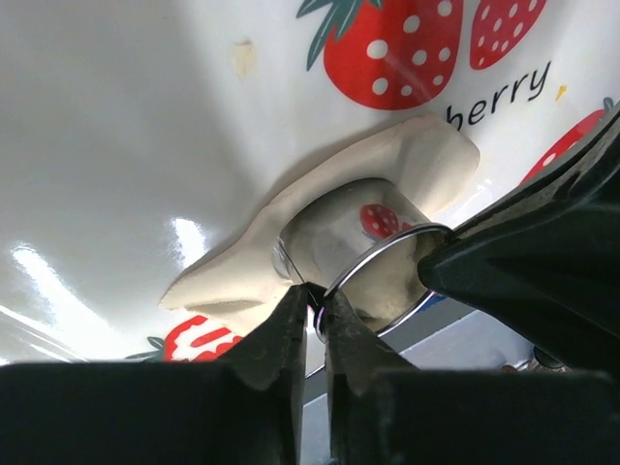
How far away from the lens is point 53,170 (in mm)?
89

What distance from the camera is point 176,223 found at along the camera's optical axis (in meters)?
0.113

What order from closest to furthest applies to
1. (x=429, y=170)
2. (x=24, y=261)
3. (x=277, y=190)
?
1. (x=24, y=261)
2. (x=277, y=190)
3. (x=429, y=170)

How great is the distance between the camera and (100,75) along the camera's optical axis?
3.16 inches

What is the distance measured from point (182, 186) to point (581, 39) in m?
0.145

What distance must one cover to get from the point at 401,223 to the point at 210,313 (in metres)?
0.077

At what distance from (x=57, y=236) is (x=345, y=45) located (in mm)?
83

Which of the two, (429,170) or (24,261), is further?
(429,170)

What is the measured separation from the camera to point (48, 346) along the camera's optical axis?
126 millimetres

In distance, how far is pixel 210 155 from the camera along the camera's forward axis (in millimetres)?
103

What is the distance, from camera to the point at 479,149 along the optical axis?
159 millimetres

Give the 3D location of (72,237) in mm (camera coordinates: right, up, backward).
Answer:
(-58, -1, -102)

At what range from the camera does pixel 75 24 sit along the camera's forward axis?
7.3cm

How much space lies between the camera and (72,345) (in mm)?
131

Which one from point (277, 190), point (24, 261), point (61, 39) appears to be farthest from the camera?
point (277, 190)

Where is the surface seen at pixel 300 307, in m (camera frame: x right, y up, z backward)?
(-0.003, -0.021, -0.117)

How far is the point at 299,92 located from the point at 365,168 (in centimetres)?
3.6

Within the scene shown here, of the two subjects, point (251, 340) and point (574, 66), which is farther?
point (574, 66)

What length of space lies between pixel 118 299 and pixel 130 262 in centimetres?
1.7

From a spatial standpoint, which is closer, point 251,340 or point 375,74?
point 251,340

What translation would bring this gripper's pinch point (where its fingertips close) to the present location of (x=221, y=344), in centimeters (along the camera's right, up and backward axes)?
(-3.9, -2.7, -2.6)

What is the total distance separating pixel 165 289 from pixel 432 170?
0.099 m

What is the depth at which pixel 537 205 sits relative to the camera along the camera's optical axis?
11.1 centimetres

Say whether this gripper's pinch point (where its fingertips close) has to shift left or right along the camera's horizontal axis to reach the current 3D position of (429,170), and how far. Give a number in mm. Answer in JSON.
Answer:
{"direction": "right", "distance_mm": 41}

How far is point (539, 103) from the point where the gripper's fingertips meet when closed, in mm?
114

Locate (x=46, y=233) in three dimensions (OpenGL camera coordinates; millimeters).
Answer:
(-62, 0, -98)

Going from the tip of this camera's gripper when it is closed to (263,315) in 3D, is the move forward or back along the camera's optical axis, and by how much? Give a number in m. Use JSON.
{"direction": "forward", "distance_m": 0.026}
